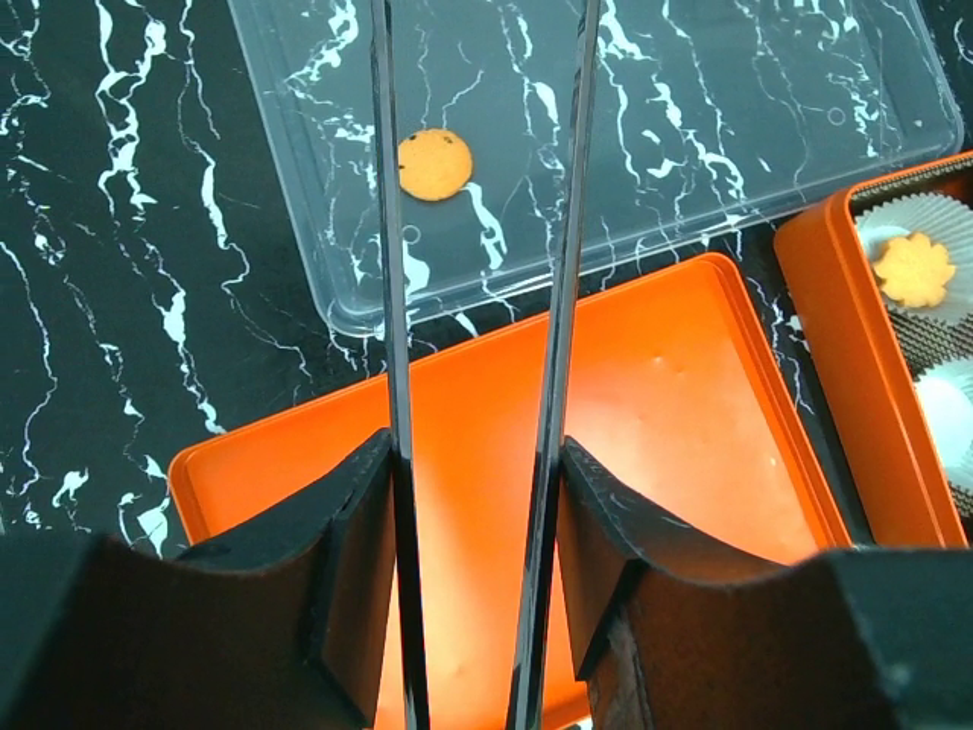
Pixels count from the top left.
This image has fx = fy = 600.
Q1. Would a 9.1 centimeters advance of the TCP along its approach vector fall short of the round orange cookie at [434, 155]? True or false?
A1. True.

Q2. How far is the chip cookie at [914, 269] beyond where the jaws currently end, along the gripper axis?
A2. About 17.2 centimeters.

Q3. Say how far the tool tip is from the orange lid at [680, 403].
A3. About 21.0 centimeters.

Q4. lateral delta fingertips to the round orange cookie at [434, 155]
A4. Left 3.0 centimeters.

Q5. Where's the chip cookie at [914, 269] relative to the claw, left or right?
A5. Right.

